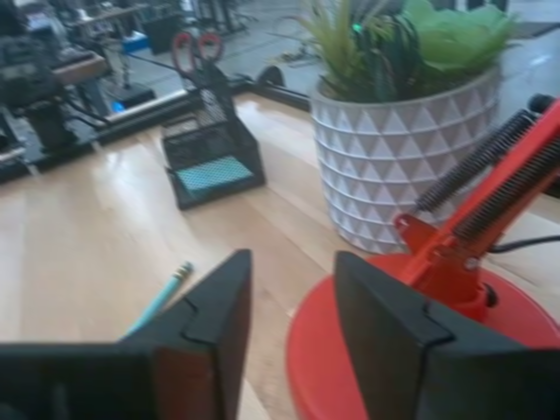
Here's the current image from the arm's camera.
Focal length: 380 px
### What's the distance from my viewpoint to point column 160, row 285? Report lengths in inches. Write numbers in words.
Thirteen inches.

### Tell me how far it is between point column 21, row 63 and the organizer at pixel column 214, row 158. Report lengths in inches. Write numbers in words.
Nine inches.

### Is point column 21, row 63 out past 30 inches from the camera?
No.

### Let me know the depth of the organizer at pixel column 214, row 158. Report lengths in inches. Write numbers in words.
Nineteen inches.

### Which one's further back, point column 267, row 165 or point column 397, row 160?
Point column 267, row 165.

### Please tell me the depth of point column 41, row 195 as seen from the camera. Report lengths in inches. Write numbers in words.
Twenty inches.

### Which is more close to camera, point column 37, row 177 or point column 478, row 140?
Point column 478, row 140.

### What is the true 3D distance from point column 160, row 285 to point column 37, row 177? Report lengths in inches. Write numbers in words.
Sixteen inches.

